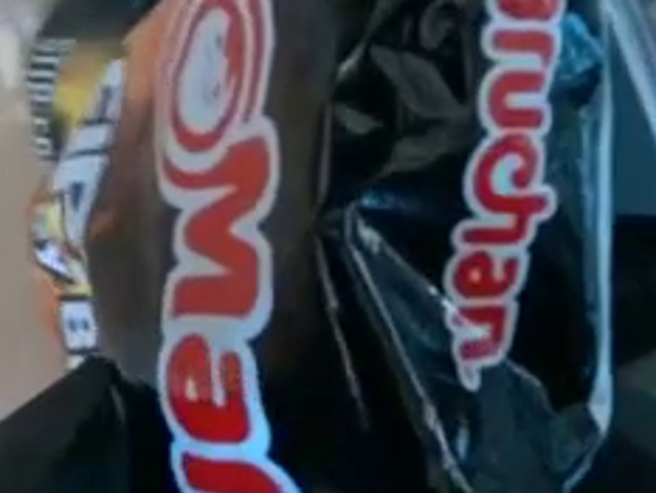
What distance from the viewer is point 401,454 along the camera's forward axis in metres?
0.07

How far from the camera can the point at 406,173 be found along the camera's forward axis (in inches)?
2.80

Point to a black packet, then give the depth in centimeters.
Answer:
(353,280), 7.1 centimeters

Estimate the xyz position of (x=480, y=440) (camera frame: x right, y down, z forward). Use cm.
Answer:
(1.1, 1.5, 7.3)

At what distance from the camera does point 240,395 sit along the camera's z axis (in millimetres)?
75

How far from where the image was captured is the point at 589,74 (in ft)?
0.24

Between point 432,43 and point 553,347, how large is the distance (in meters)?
0.03

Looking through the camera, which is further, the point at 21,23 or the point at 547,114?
the point at 21,23

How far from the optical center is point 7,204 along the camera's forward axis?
0.15 m

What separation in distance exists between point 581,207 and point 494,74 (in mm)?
12

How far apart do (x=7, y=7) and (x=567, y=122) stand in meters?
0.12

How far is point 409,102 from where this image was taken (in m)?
0.07

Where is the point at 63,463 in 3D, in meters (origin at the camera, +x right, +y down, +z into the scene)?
(-0.022, 0.018, 0.075)

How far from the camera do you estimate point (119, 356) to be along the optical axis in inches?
3.50

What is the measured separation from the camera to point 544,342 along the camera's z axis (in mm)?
74
